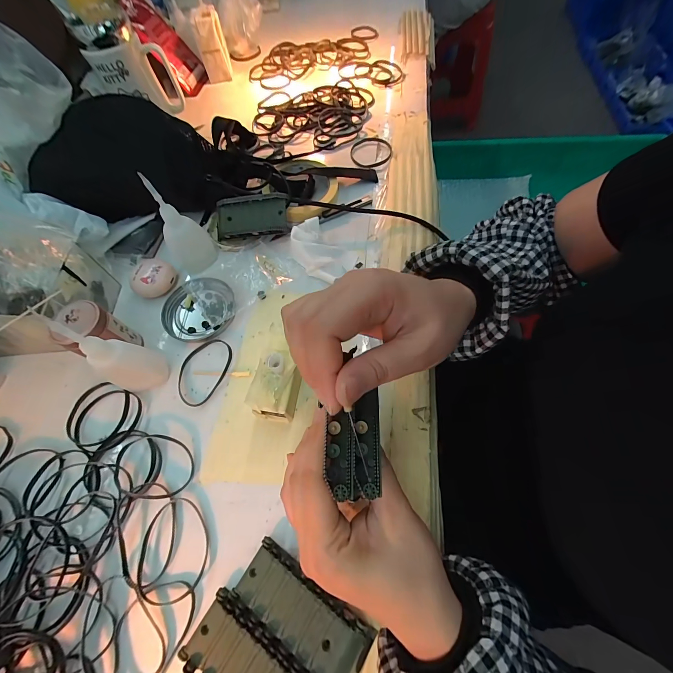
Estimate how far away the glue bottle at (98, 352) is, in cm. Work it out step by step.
Endpoints: (47, 326), (167, 363)
Actual size ≈ 10.8 cm
Size in the image = sqrt((167 - 47)^2 + (363 - 326)^2) = 126 px
Focal length ≈ 300 px
Depth = focal length * actual size / size in the image = 300 * 10.8 / 126 = 25.7 cm
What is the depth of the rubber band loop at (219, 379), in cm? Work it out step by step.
Endpoints: (224, 341), (181, 401)
Actual size ≈ 7.4 cm
Size in the image = sqrt((224 - 181)^2 + (401 - 341)^2) = 74 px
Depth = focal length * actual size / size in the image = 300 * 7.4 / 74 = 30.0 cm
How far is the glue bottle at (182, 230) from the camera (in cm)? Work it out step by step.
Endpoints: (138, 173), (206, 269)
Actual size ≈ 12.5 cm
Size in the image = sqrt((206 - 138)^2 + (269 - 173)^2) = 118 px
Depth = focal length * actual size / size in the image = 300 * 12.5 / 118 = 31.8 cm
